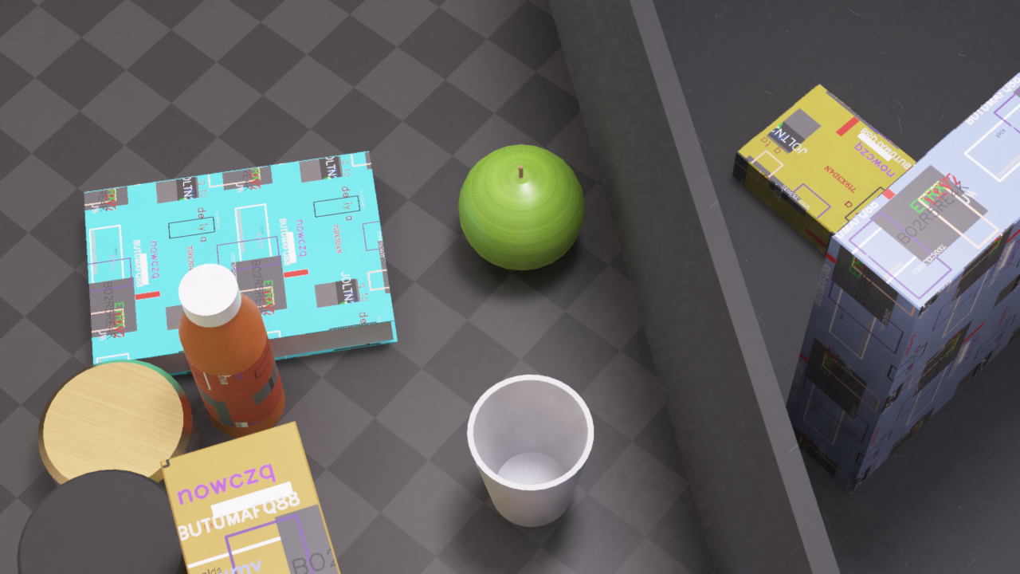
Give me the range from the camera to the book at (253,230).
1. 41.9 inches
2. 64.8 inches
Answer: 1
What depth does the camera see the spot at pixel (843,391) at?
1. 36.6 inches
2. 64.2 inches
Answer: 1
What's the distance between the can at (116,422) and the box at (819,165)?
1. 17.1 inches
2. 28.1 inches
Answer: 1
